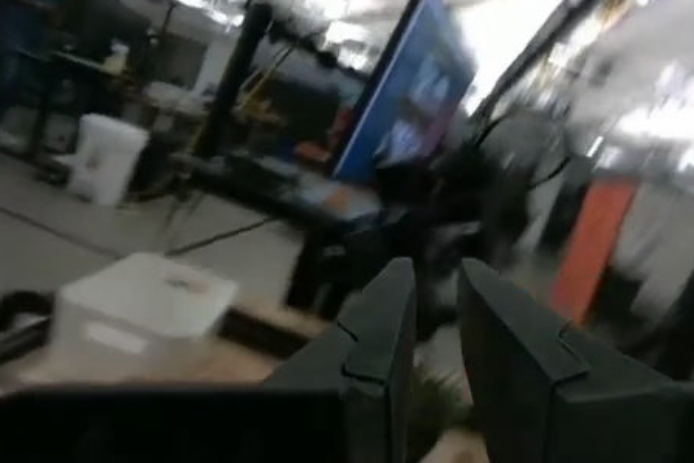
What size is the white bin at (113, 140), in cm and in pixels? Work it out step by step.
Actual span ≈ 60.2 cm
Edges: (88, 197), (118, 121)
Span in the image = √((118 - 88)² + (197 - 121)²) = 82 px
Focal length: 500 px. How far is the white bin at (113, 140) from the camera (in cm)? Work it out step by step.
Depth = focal length × actual span / span in the image = 500 × 60.2 / 82 = 367.1 cm
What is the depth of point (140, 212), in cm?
373.2
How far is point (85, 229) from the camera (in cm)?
308.5
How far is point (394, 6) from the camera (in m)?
4.83
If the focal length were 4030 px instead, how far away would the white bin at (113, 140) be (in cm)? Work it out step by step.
Depth = focal length × actual span / span in the image = 4030 × 60.2 / 82 = 2958.6 cm
